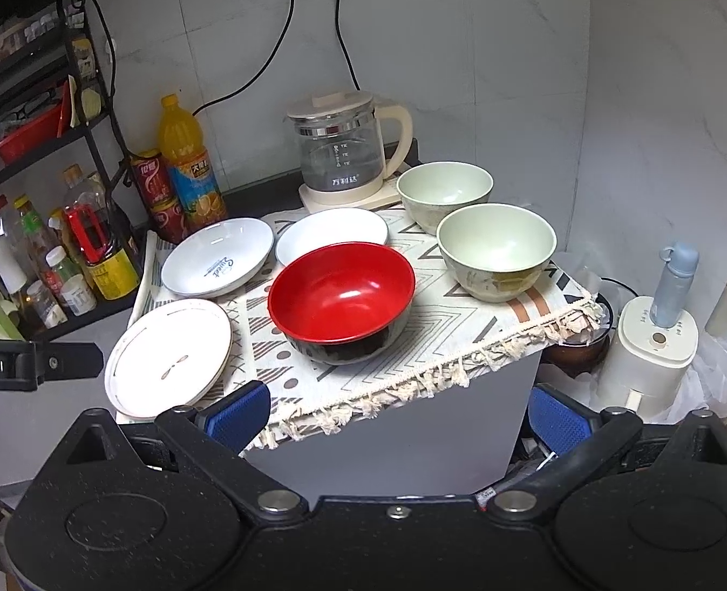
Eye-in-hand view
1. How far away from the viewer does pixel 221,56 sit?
Maybe 61 centimetres.
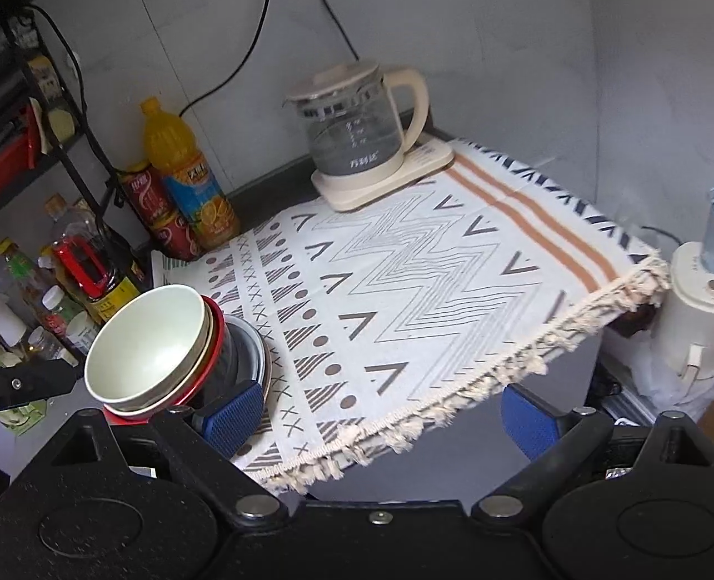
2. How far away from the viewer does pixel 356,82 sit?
Maybe 53 centimetres.
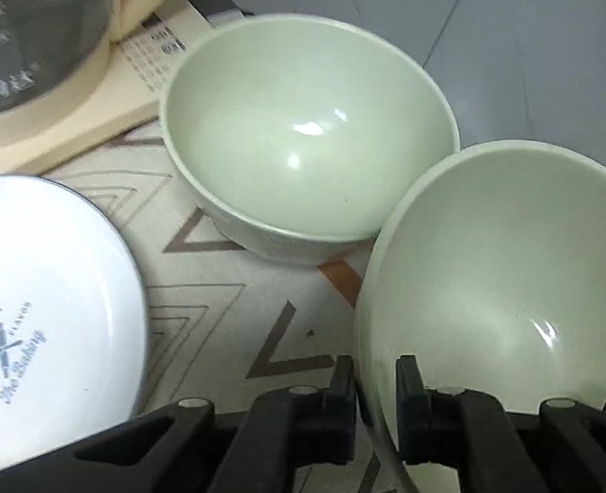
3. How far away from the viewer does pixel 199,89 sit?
Maybe 25 centimetres.
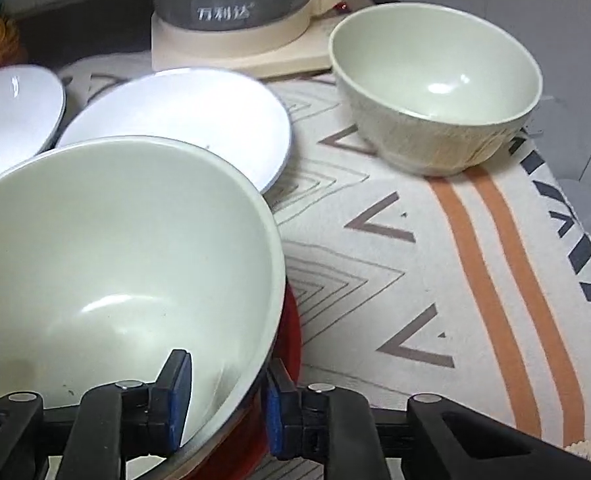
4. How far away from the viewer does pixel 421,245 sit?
Maybe 30 centimetres.
